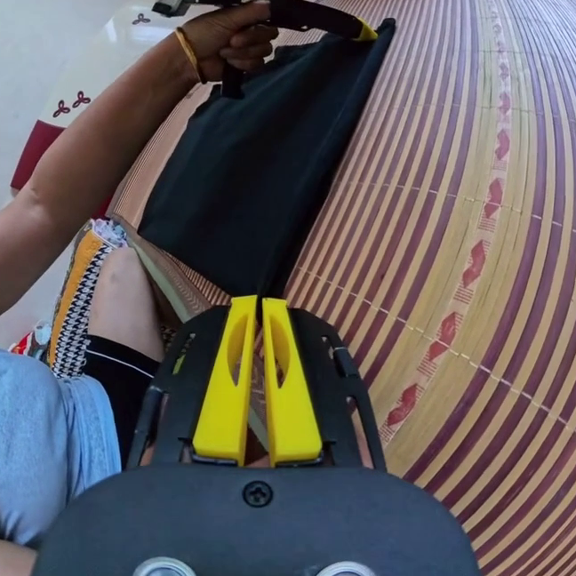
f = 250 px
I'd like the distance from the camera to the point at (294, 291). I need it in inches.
Approximately 11.4 in
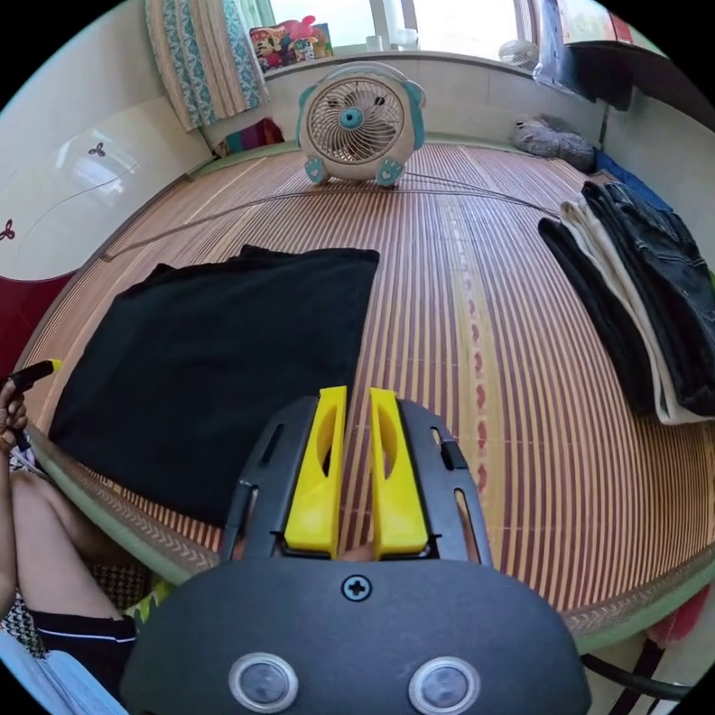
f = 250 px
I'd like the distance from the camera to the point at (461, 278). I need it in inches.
Approximately 19.4 in
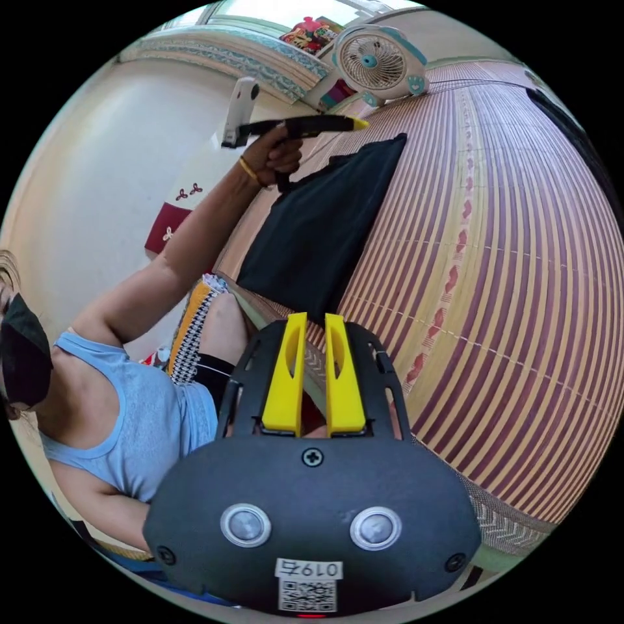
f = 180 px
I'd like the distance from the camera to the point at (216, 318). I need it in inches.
Approximately 41.8 in
